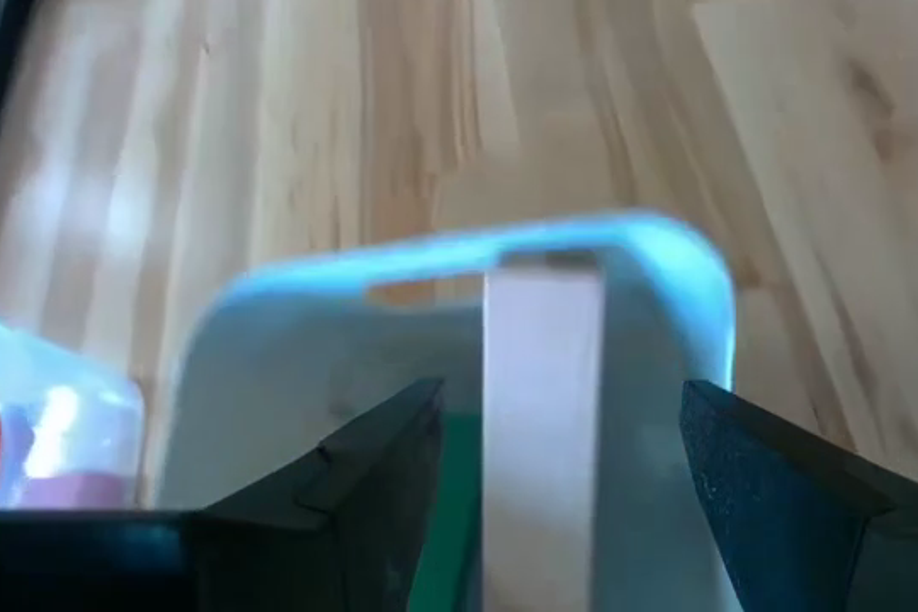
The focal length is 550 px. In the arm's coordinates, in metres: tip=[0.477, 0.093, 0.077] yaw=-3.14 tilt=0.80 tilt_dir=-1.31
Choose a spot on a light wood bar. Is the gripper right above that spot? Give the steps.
Light wood bar: at (544, 424)
Spot straight below the gripper: (573, 406)
Error right in the image ≈ -0.004 m
Error up in the image ≈ -0.004 m
Image right, in the arm's axes = (cos(yaw), sin(yaw)) = (cos(-3.14), sin(-3.14)) = (-1.000, -0.002)
Image up, in the arm's axes = (-sin(yaw), cos(yaw)) = (0.002, -1.000)
Move = error right × image right + error up × image up = -0.004 × (-1.000, -0.002) + (-0.004) × (0.002, -1.000) = (0.004, 0.004) m
Target = tip + move = (0.477, 0.093) + (0.004, 0.004) = (0.481, 0.097) m
Distance to move = √(0.004² + 0.004²) = 0.006 m
Lined up (within 0.02 m)? 0.006 < 0.02, so yes
